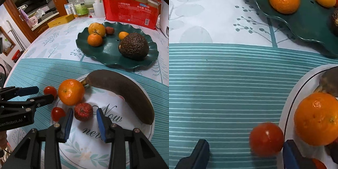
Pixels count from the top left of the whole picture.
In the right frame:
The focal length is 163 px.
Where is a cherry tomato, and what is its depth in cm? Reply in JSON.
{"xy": [266, 139], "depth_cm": 11.1}
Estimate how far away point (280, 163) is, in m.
0.132
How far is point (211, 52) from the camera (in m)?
0.158
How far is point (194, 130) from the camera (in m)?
0.131
